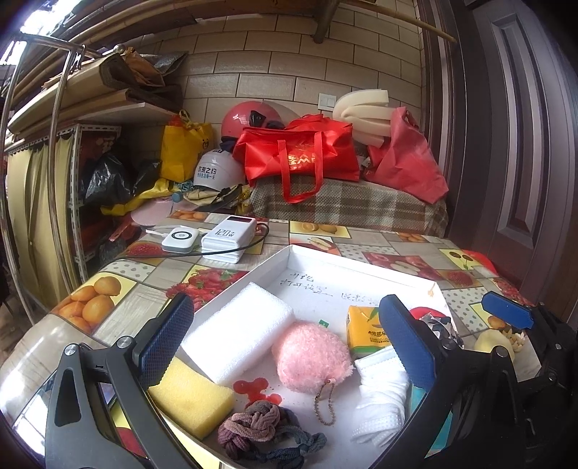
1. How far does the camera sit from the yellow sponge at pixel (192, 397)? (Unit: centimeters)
~11.0 centimeters.
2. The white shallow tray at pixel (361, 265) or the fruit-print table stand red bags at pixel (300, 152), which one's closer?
The white shallow tray.
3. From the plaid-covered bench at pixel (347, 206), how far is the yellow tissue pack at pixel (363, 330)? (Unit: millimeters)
~576 millimeters.
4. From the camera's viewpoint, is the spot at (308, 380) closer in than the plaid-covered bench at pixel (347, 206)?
Yes.
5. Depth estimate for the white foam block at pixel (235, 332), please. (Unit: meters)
~0.161 meters.
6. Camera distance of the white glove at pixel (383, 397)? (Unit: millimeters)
~118 millimeters.
